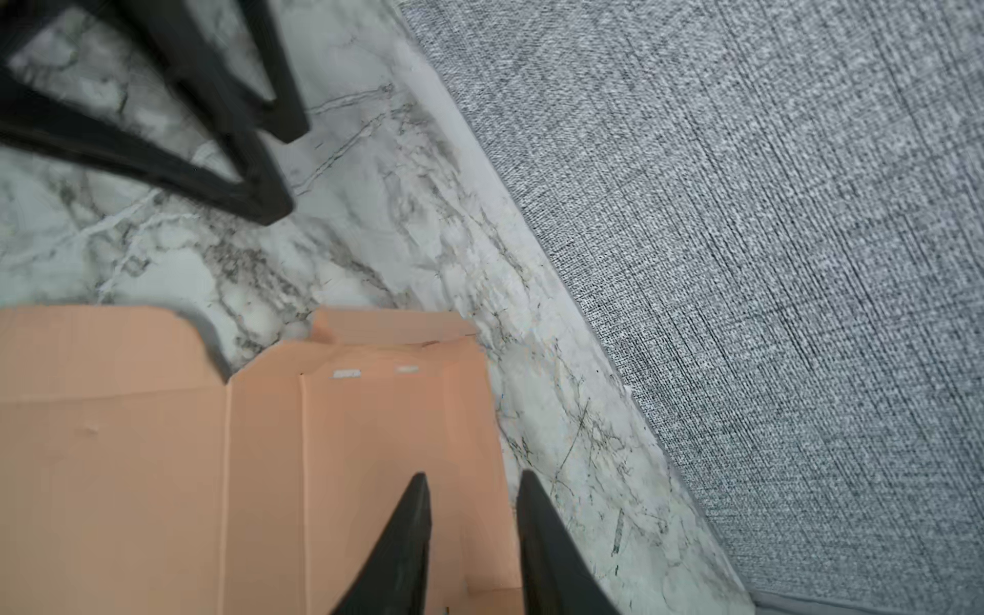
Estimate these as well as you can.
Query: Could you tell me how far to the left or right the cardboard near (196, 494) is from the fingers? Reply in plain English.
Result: The sideways correction needed to align the end effector with the cardboard is 13.6 centimeters to the left.
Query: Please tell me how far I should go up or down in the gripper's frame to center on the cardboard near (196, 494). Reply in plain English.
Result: The TCP, moving up or down in gripper coordinates to center on the cardboard near (196, 494), needs to go 6.4 centimeters down.
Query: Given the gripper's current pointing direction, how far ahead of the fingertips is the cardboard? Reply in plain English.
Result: The gripper's remaining advance to be level with the cardboard is 4.5 centimeters.
